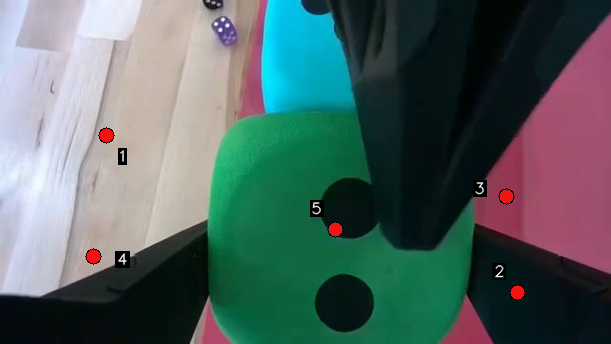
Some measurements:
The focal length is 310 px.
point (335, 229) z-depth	84 millimeters
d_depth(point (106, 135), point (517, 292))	141 millimeters
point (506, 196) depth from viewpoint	202 millimeters
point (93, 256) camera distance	202 millimeters
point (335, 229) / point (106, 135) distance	204 millimeters
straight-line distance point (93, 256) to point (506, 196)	276 millimeters
